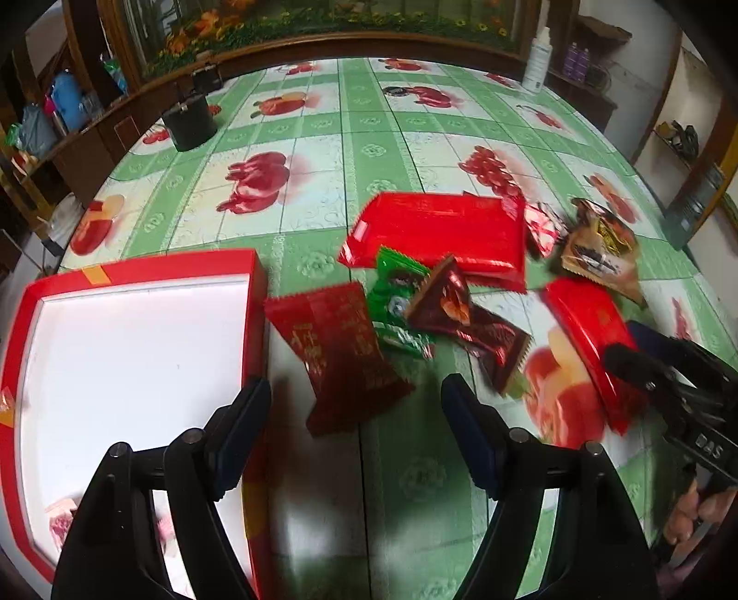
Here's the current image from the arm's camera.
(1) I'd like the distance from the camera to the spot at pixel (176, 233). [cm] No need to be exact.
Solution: 19
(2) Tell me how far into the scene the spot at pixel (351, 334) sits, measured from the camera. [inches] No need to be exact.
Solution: 5
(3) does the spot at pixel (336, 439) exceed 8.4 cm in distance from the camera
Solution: yes
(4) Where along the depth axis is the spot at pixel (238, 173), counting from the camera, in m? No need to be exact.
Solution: 0.23
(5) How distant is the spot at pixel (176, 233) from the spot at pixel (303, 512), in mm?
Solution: 217
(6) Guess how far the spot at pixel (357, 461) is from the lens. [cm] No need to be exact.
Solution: 12
